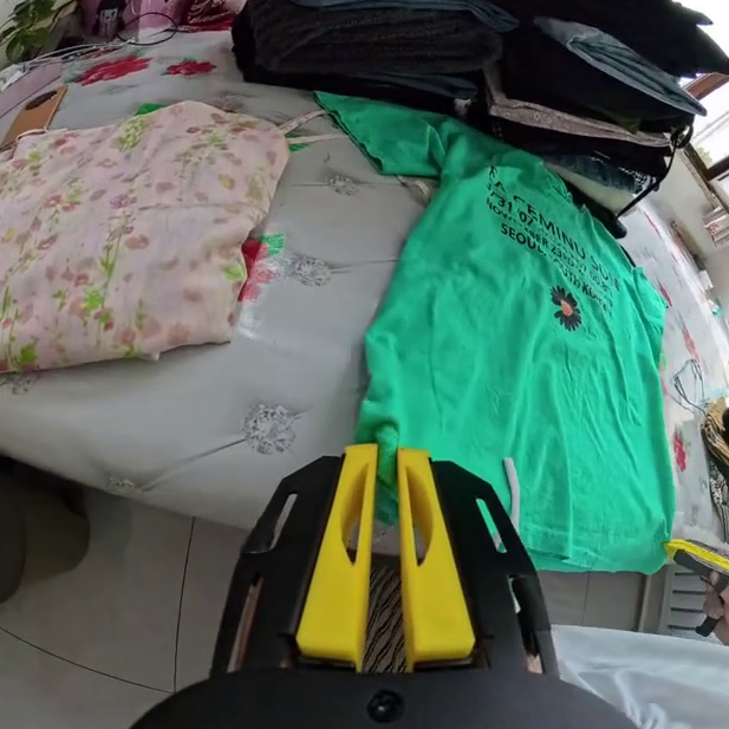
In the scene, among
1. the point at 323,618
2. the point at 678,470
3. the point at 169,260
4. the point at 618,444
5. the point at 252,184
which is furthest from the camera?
the point at 678,470

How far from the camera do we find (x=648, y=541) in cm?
30.8

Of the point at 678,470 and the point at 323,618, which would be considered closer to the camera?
the point at 323,618

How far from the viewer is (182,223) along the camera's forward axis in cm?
20.9

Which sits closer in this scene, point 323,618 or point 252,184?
point 323,618

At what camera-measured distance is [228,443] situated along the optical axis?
0.683 ft

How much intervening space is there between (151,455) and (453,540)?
204 mm

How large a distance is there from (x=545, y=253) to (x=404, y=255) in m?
0.269

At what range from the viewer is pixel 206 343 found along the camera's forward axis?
0.228 m

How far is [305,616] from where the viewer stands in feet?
0.182

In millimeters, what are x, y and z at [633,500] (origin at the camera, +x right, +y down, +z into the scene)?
(356, 158, 320)

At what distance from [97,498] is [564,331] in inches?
48.63

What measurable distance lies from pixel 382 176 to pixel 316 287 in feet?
0.692

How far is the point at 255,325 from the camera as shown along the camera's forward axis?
251mm

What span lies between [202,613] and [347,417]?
971 mm

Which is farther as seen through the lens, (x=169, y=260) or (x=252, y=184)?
(x=252, y=184)

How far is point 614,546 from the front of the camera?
284 mm

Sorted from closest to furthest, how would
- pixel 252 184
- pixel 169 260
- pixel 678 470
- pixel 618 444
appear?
pixel 169 260, pixel 252 184, pixel 618 444, pixel 678 470

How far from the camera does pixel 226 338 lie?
0.230 meters

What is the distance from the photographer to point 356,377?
0.259 metres

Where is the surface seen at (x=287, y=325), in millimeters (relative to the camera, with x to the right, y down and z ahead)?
(-60, -32, 261)

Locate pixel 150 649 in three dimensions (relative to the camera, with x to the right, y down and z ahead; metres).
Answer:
(-0.678, 0.782, 0.620)

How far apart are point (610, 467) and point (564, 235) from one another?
41.1 cm
